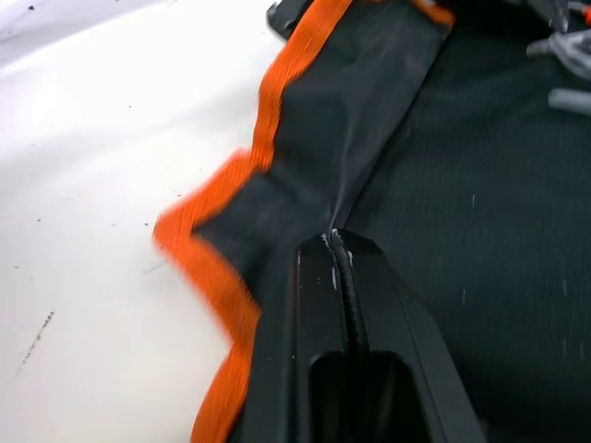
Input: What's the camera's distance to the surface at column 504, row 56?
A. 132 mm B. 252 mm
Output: A.
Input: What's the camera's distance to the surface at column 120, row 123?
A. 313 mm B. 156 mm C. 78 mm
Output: B.
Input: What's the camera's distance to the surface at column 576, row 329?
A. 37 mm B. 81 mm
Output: B.
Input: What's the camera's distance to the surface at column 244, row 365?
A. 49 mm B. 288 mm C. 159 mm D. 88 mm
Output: D.
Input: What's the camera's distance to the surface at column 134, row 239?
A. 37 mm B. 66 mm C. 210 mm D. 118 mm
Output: D.
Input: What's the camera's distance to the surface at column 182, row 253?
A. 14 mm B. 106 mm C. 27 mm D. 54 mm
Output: B.
